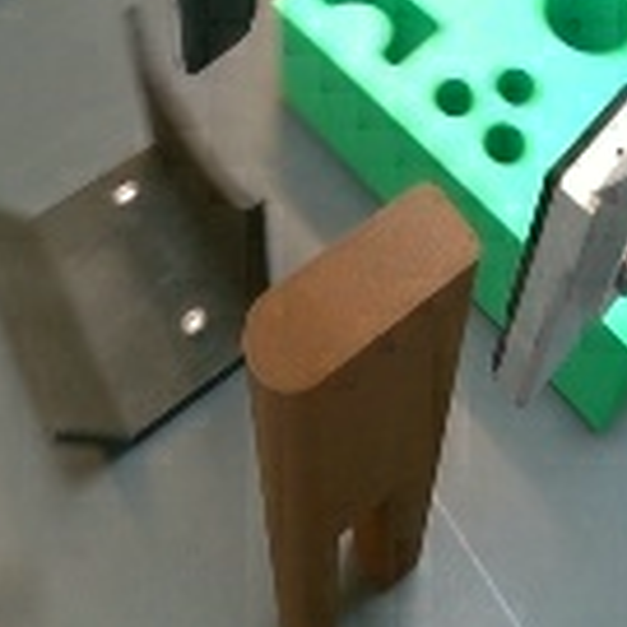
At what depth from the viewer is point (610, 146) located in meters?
0.10

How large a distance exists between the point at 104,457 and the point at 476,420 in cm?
16.8

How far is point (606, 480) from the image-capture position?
0.32m

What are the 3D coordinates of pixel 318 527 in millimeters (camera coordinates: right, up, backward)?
(1, -47, -212)

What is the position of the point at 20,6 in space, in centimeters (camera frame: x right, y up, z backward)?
(-19.1, 15.0, -47.2)

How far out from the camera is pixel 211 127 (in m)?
0.42

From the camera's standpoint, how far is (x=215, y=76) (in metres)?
0.44

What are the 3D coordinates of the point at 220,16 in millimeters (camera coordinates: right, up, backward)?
(-21, 50, -162)

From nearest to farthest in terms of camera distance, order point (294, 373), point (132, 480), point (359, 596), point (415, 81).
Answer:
point (294, 373), point (359, 596), point (132, 480), point (415, 81)

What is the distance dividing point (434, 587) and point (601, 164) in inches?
8.67

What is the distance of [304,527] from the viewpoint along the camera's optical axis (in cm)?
20.9

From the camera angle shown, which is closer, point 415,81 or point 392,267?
point 392,267

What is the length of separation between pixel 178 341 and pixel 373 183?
0.12 metres

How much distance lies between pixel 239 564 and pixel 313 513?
0.11 m

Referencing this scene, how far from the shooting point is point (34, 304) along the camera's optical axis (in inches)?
13.09

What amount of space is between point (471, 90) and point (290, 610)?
0.21 m

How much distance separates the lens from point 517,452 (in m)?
0.32

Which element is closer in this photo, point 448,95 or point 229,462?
point 229,462

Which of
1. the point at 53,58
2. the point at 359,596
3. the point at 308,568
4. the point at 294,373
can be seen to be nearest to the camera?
the point at 294,373

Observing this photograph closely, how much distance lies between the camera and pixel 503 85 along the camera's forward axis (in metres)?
0.37

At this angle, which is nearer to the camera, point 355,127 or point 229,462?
point 229,462

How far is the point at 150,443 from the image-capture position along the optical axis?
1.075 feet
